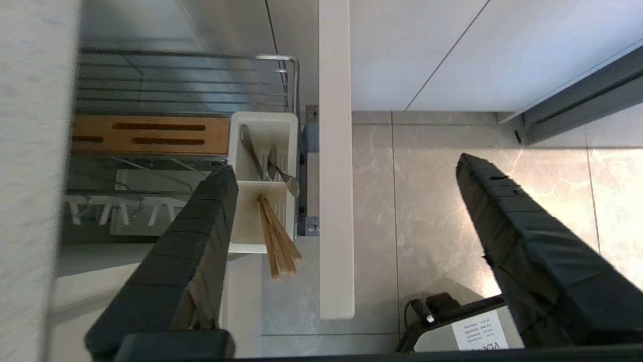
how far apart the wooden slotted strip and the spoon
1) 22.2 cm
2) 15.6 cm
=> 2)
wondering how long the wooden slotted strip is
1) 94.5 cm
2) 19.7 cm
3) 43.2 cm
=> 2)
